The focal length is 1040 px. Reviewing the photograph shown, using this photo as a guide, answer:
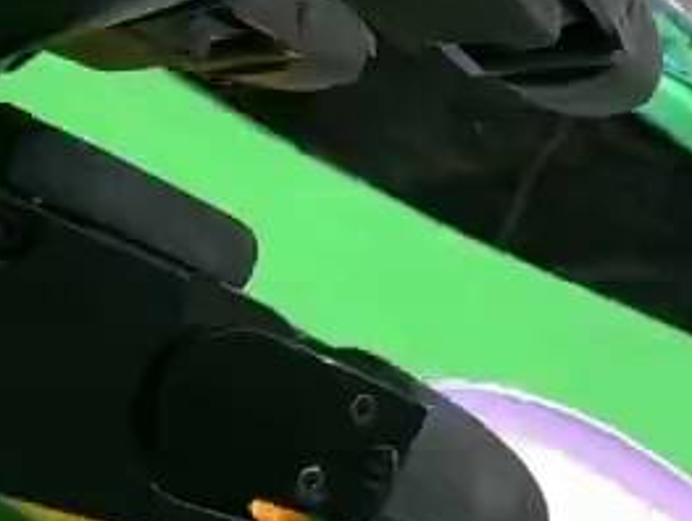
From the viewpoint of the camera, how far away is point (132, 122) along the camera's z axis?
1.627ft

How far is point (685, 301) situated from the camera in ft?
3.210

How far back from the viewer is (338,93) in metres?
0.923

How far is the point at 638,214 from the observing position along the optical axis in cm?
94.5

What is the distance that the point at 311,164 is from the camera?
0.560 m

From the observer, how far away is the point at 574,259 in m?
0.968

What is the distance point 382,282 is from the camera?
469mm

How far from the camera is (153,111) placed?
52.3cm

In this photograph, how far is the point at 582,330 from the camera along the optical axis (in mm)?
534
